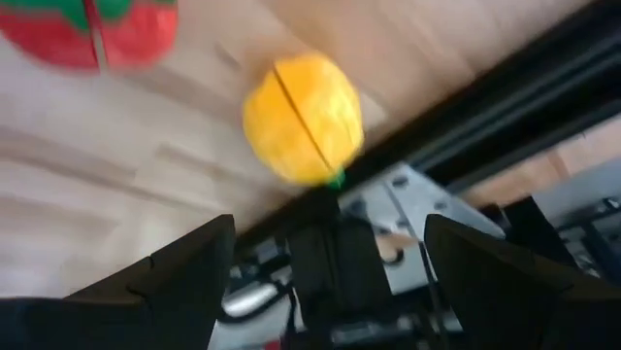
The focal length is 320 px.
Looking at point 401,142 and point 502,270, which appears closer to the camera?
point 502,270

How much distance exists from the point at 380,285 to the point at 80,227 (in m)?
0.202

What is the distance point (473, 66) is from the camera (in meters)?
0.152

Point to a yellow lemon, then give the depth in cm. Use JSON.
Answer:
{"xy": [302, 119], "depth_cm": 10.9}

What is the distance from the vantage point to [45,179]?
17.0 cm

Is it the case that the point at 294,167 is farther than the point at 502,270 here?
Yes

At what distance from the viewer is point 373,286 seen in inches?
7.33

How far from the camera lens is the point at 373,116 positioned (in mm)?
170

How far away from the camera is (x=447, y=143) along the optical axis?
0.165 metres

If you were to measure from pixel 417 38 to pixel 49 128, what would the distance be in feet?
0.555

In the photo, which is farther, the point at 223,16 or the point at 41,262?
the point at 41,262

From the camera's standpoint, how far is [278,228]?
0.229 metres

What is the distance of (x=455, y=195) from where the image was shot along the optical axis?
0.216 metres

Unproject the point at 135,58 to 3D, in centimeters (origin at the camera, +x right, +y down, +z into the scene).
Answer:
(-4.7, -3.1, 8.6)

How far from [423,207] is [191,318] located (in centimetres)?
17.7

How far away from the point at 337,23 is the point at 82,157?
0.465ft

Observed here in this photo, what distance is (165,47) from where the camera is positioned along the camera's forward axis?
9.1 centimetres

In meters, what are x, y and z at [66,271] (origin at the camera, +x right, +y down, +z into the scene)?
(-0.205, 0.083, 0.266)
